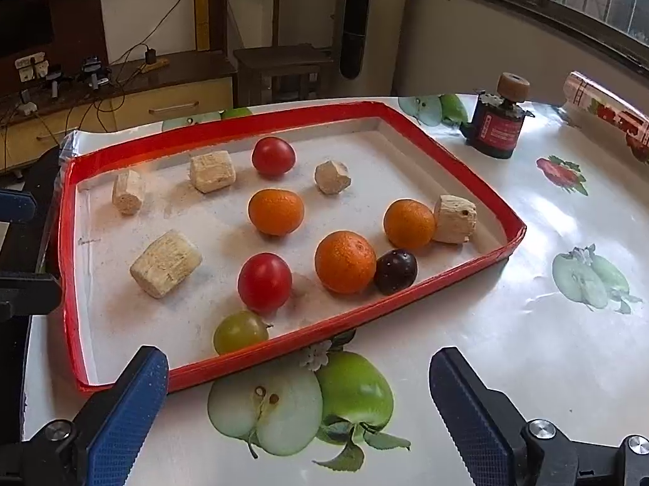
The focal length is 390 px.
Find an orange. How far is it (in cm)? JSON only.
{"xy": [343, 258], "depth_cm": 21.0}
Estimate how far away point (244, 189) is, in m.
0.291
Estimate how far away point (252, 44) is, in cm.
189.9
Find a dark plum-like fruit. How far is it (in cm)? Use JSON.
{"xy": [396, 274], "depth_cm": 21.8}
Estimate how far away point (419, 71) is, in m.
1.892
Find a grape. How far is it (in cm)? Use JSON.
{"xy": [243, 328], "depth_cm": 18.2}
